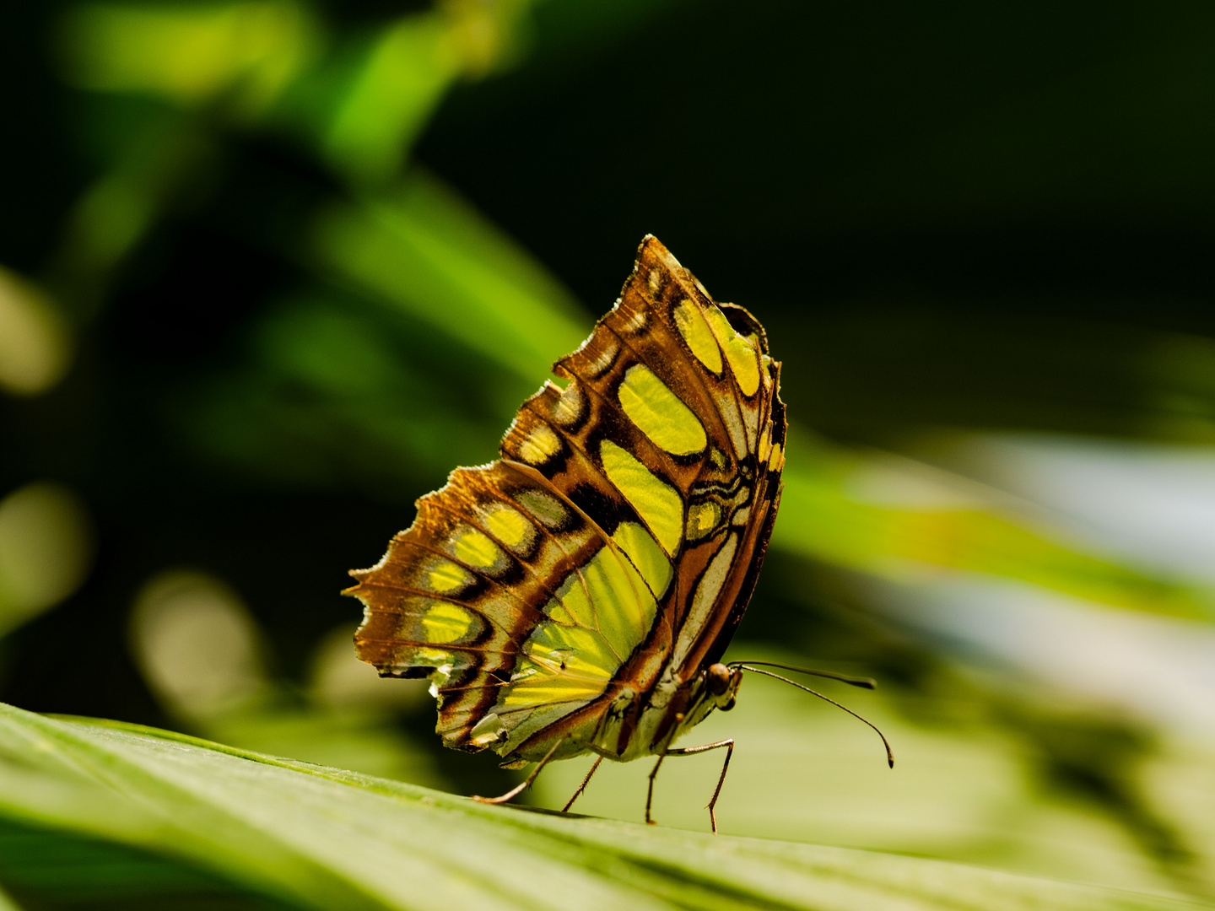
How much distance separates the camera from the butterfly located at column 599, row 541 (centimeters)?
It's roughly 12.9 cm from the lens.
